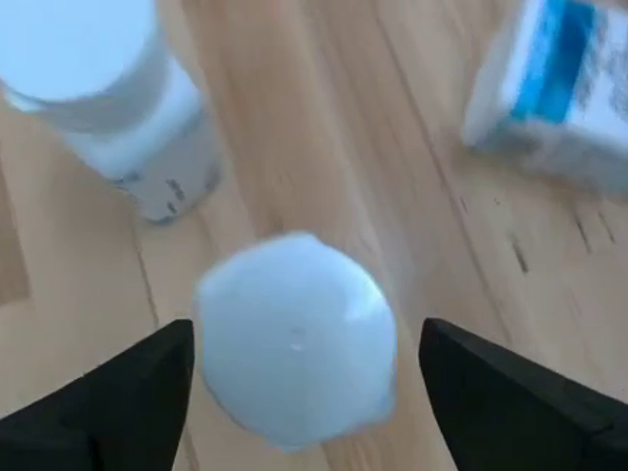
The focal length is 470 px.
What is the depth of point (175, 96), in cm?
12.0
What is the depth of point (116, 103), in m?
0.10
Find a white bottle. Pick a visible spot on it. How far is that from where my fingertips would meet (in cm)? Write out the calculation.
Where the fingertips would meet: at (313, 342), depth ≈ 10.9 cm
White bottle: at (83, 65), depth ≈ 9.9 cm
Ahead = object depth - fingertip depth = 9.9 - 10.9 = -1.0 cm
Right of the fingertips ≈ -5.0 cm
Down from the fingertips ≈ -6.1 cm
Total distance = sqrt(ahead^2 + right^2 + down^2) = sqrt((-1.0)^2 + (-5.0)^2 + (-6.1)^2) = 8.0 cm
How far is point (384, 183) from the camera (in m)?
0.18
